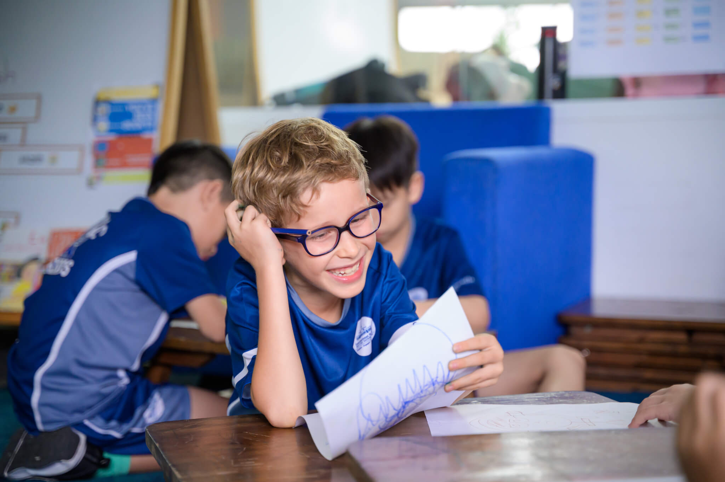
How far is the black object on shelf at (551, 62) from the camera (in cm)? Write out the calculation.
Edge pixels: (552, 26), (550, 99)
Actual size ≈ 31.4 cm
Size in the image = √((552 − 550)² + (99 − 26)²) = 73 px
Focal length ≈ 620 px
Depth = focal length × actual size / size in the image = 620 × 31.4 / 73 = 266.7 cm
